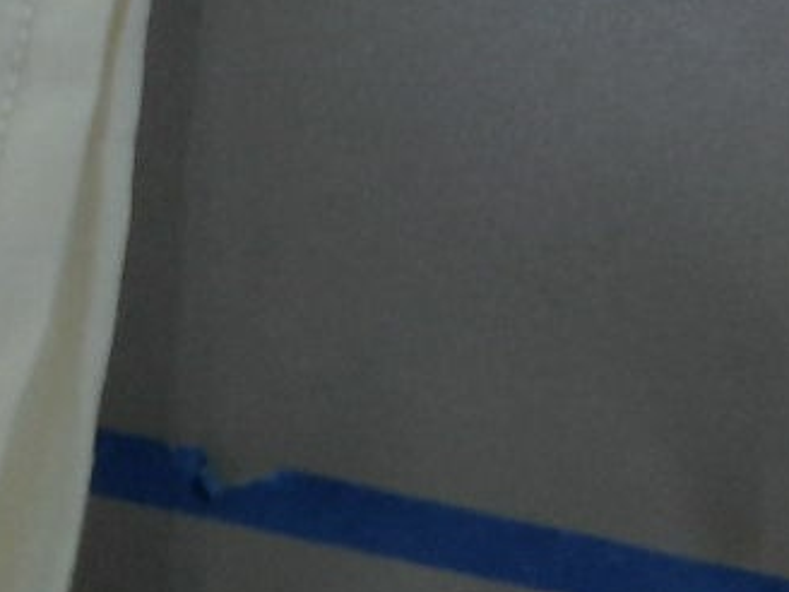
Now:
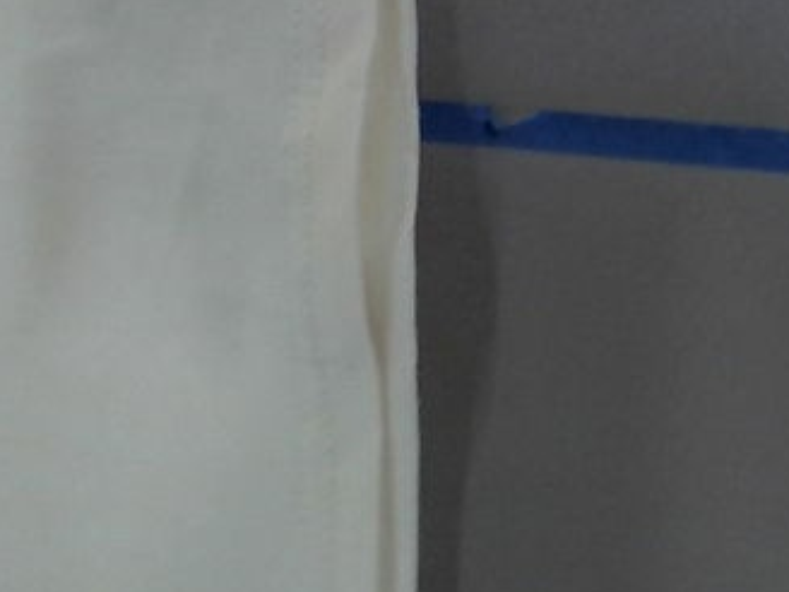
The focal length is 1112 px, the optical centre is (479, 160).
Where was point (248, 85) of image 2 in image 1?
out of view
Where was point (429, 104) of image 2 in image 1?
[115, 440]
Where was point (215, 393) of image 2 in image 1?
out of view
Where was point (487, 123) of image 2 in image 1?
[197, 481]
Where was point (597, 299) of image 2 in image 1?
out of view
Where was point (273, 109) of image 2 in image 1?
out of view
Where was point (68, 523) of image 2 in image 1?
out of view
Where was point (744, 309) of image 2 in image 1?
out of view
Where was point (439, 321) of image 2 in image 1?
out of view
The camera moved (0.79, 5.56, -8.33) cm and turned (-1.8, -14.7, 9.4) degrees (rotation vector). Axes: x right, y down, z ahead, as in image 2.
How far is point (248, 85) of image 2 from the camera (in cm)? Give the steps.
In image 1: out of view, so can't triangulate
Depth by eye ≈ 26.0 cm
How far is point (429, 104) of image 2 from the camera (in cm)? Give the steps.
In image 1: (115, 440)
Lens distortion: small
Corrected for the turn = (115, 440) rotated by (1.8, 14.7, -9.4) degrees = (457, 422)
Parallax in y = 422 - 104 = 318 px
Pixels from centre = 422 - 160 = 262 px
Depth = (focal length · move down - pixels from centre · move ahead) / parallax = (1112 · 5.56 - 262 · (-8.33)) / 318 = (6182.72 - (-2182.46)) / 318 = 8365.18 / 318 = 26.3 cm
